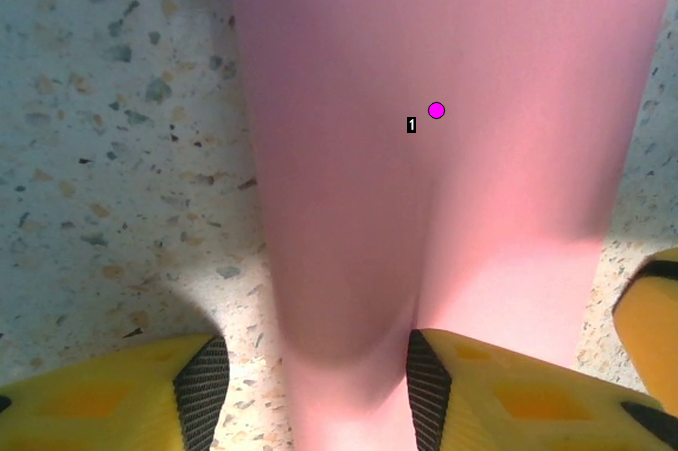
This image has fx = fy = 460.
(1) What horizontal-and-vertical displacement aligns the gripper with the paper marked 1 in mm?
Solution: right by 22 mm / up by 46 mm
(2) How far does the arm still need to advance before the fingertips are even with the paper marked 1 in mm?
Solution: about 13 mm
